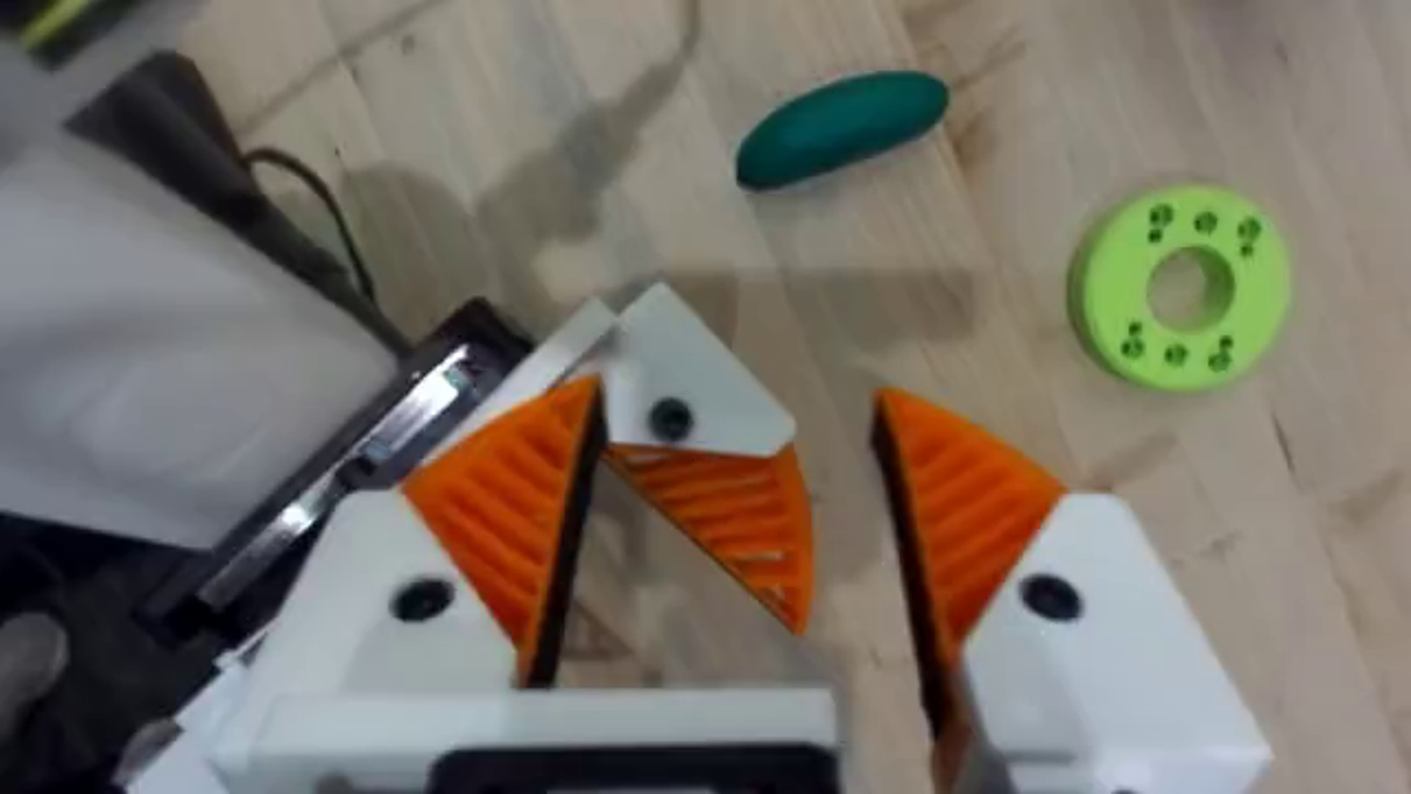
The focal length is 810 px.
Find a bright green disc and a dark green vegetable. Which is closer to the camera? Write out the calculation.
Bright green disc: pixel (1178, 287), depth ≈ 35.6 cm
Dark green vegetable: pixel (838, 129), depth ≈ 32.3 cm
Comparison: 32.3 < 35.6
Closer to the camera: dark green vegetable
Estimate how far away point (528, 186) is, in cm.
35.5
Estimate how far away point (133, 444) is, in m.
0.144
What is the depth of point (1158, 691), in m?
0.102
